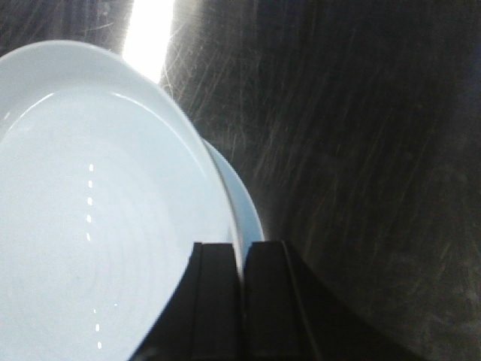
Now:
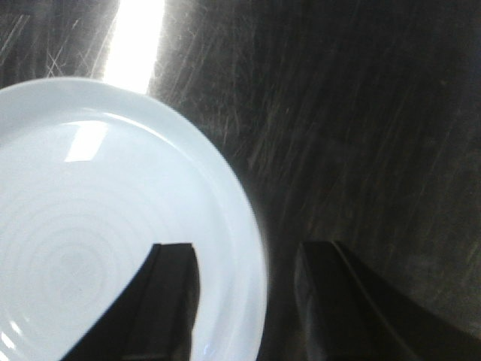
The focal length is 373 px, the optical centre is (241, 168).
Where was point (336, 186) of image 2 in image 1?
[328, 194]
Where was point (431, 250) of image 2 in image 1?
[409, 248]
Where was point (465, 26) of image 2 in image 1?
[438, 59]
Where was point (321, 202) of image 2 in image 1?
[315, 207]
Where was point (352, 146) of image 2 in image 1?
[342, 159]
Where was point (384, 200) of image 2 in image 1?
[369, 206]
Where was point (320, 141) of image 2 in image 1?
[315, 155]
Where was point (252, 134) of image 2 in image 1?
[256, 149]
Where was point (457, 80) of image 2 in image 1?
[431, 104]
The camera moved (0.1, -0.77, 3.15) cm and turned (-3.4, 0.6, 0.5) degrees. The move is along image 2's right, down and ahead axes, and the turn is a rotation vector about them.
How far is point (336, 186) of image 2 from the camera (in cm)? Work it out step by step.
Same point in image 1: (328, 194)
Lens distortion: small
With the camera's turn undone = (328, 194) rotated by (3.4, -0.6, -0.5) degrees = (324, 171)
Shift in y = 171 − 186 = -15 px
Pixels from centre = 171 − 168 = 3 px
Depth = (focal length × move down − pixels from centre × move ahead) ÷ shift = (373 × (-0.77) − 3 × 3.15) ÷ (-15) = (-287.21 − 9.45) ÷ (-15) = -296.66 ÷ (-15) = 19.8 cm
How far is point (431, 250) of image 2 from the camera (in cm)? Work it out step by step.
Same point in image 1: (409, 248)
Lens distortion: small
With the camera's turn undone = (409, 248) rotated by (3.4, -0.6, -0.5) degrees = (403, 223)
Shift in x = 403 − 431 = -28 px
Pixels from centre = 403 − 241 = 162 px
Depth = (focal length × move right − pixels from centre × move ahead) ÷ shift = (373 × 0.1 − 162 × 3.15) ÷ (-28) = (37.3 − 510.3) ÷ (-28) = -473 ÷ (-28) = 16.9 cm
